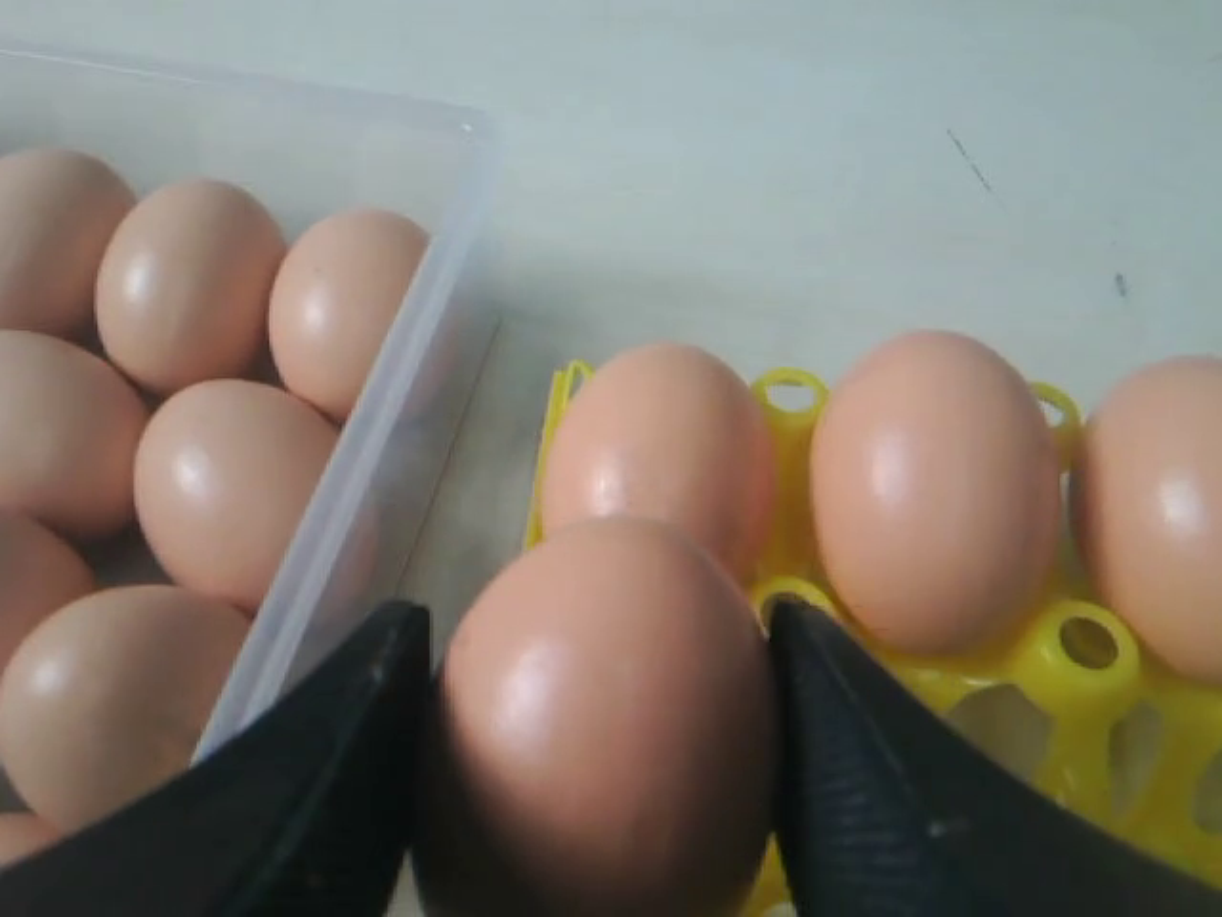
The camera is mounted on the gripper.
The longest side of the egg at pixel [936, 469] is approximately 5.3 cm.
